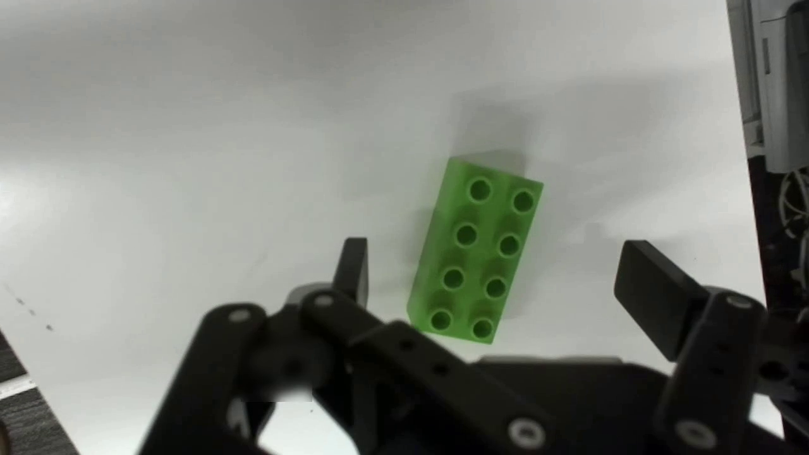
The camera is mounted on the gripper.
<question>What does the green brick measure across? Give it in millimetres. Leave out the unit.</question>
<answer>38</answer>
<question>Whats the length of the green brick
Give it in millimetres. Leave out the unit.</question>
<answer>68</answer>
